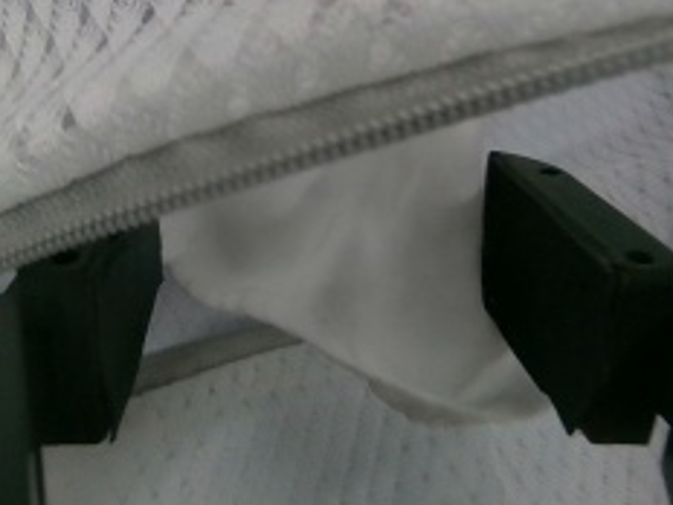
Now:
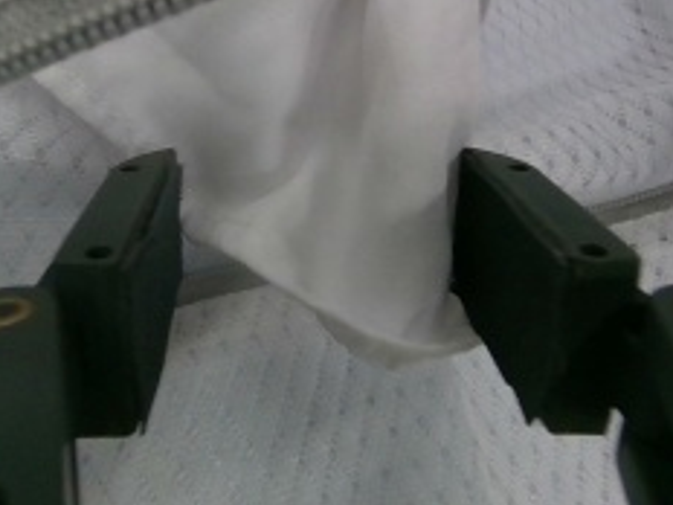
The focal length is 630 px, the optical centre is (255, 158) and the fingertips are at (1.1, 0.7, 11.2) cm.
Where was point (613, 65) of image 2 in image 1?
[636, 129]
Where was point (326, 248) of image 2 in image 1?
[356, 309]
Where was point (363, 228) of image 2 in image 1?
[396, 290]
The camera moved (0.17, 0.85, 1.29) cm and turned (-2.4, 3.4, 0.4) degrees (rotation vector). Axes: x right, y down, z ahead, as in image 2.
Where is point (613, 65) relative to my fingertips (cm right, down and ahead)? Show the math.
Same point in image 1: (636, 129)
Lens distortion: small
Without the rotation = (636, 129) rotated by (2.4, -3.4, -0.4) degrees = (587, 101)
Parallax in y = 101 − 65 = 36 px
Pixels from centre = 101 − 158 = -57 px
Depth = (focal length × move down − pixels from centre × move ahead) / parallax = (630 × 0.85 − (-57) × 1.29) / 36 = (535.5 − (-73.53)) / 36 = 609.03 / 36 = 16.9 cm
Right of the camera = (x − centre x) × depth / focal length = (613 − 255) × 16.9 / 630 = 9.6 cm
Down from the camera = (y − centre y) × depth / focal length = (65 − 158) × 16.9 / 630 = -2.5 cm
Offset = (right, down, depth) − fingertips = (9.6, -2.5, 16.9) − (1.1, 0.7, 11.2) = (8.5, -3.2, 5.7) cm
Between the fingers? no
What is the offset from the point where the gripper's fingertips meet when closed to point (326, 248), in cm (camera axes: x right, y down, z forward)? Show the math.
Same point in image 1: (356, 309)
Lens distortion: small
Without the rotation = (356, 309) rotated by (2.4, -3.4, -0.4) degrees = (318, 280)
Parallax in y = 280 − 248 = 32 px
Pixels from centre = 280 − 158 = 122 px
Depth = (focal length × move down − pixels from centre × move ahead) / parallax = (630 × 0.85 − 122 × 1.29) / 32 = (535.5 − 157.38) / 32 = 378.12 / 32 = 11.8 cm
Right of the camera = (x − centre x) × depth / focal length = (326 − 255) × 11.8 / 630 = 1.3 cm
Down from the camera = (y − centre y) × depth / focal length = (248 − 158) × 11.8 / 630 = 1.7 cm
Offset = (right, down, depth) − fingertips = (1.3, 1.7, 11.8) − (1.1, 0.7, 11.2) = (0.2, 1.0, 0.6) cm
Between the fingers? maybe
